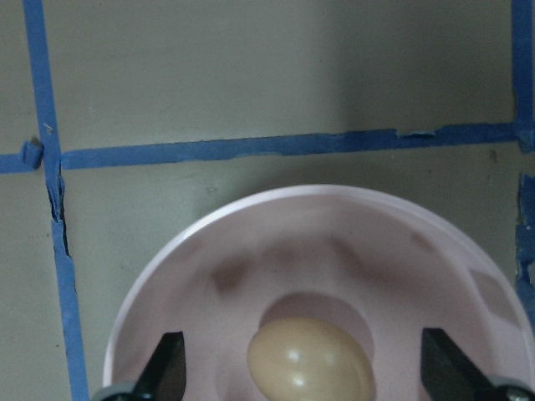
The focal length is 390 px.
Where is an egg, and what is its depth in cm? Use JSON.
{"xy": [309, 363], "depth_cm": 16.4}
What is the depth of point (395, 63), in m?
0.186
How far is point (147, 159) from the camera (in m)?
0.196
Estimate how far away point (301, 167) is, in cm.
19.3
